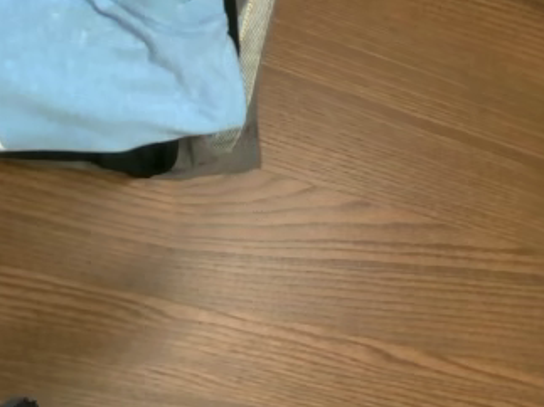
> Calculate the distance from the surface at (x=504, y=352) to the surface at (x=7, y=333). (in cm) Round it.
approx 43 cm
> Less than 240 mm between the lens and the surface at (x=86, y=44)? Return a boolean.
False
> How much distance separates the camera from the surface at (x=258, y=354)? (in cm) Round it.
It's roughly 45 cm from the lens.
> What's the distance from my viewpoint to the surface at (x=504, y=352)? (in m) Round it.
I'd say 0.51 m.
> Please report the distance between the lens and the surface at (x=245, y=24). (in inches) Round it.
It's about 17 in away.
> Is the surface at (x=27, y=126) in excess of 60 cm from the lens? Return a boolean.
False
